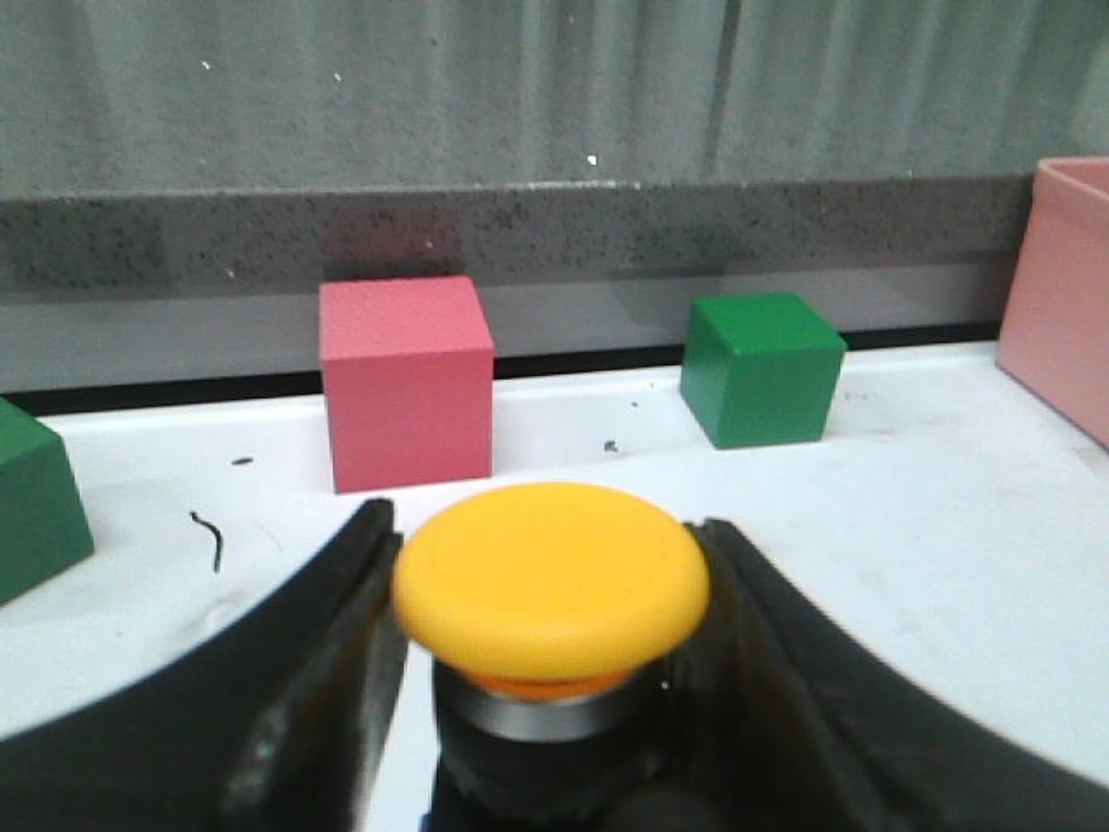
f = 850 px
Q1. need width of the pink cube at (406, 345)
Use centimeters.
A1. Looks like 5.7 centimeters.

